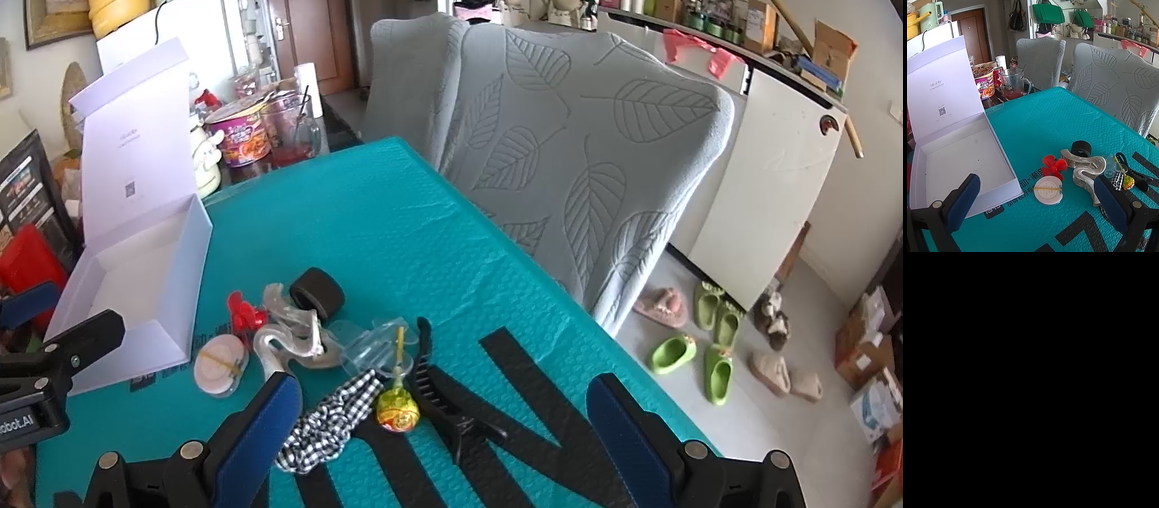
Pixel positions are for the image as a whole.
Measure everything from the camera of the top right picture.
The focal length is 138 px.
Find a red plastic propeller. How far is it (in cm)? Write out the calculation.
Pixel: (1054, 166)
Edge pixels: (1044, 164), (1066, 170)
Size in pixels = sqrt((1066 - 1044)**2 + (170 - 164)**2) = 23 px
Real size ~ 4.1 cm
Distance from the camera = focal length * real size / size in pixels = 138 * 4.1 / 23 = 24.6 cm
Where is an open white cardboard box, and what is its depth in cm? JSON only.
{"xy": [968, 156], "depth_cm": 30.1}
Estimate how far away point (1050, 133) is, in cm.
34.2
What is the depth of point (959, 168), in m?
0.274
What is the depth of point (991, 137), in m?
0.342
